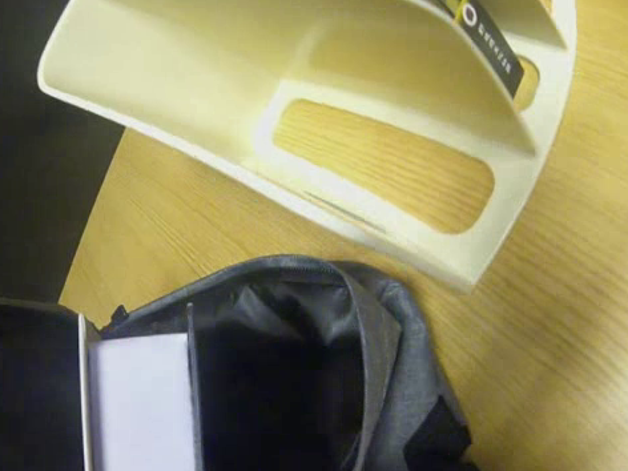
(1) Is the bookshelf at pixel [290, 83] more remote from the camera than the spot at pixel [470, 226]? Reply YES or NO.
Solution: YES.
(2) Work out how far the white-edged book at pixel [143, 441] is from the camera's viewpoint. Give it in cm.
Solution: 8.4 cm.
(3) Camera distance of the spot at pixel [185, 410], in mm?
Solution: 91 mm.
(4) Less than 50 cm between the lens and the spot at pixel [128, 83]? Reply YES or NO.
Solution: YES.
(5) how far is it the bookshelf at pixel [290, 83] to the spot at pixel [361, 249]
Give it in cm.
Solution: 15.8 cm.
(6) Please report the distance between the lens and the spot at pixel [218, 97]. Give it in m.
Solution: 0.291 m.
